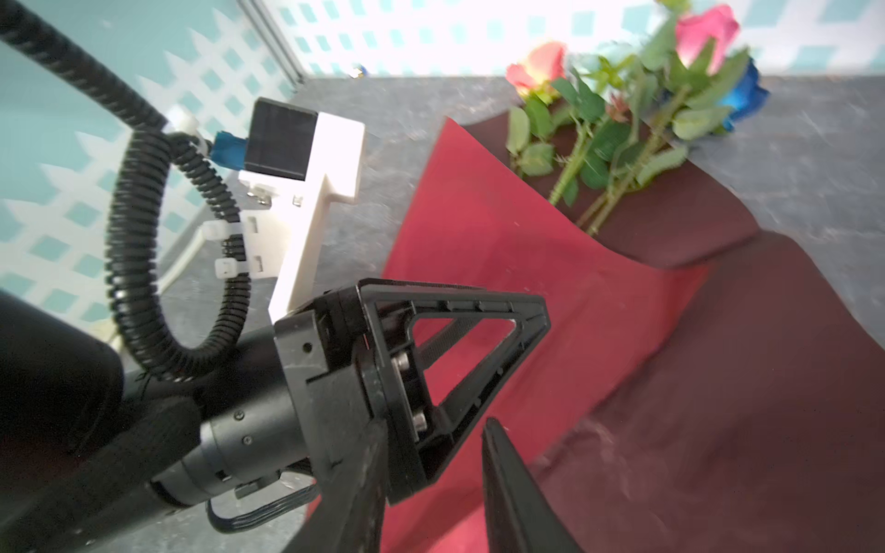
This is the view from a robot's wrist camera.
**Question:** Quick one: fingertip distance to the flower stem at (665,116) in meters?
**Answer:** 0.341

**Question:** how much further does the gripper need to advance to be level with the red paper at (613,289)
Measure in meters.
**Answer:** 0.175

**Question:** Move the jaws to point at the broad serrated leaf at (693,121): how far each way in meters? Use signs: + is right and up.
**Answer:** [+0.242, +0.069]

**Question:** Quick one: lateral offset from the jaws to the red paper in meters? Count right as positive.
**Answer:** +0.162

**Question:** Distance the end effector must still advance to come level with the broad serrated leaf at (693,121) in meters?
**Answer:** 0.247

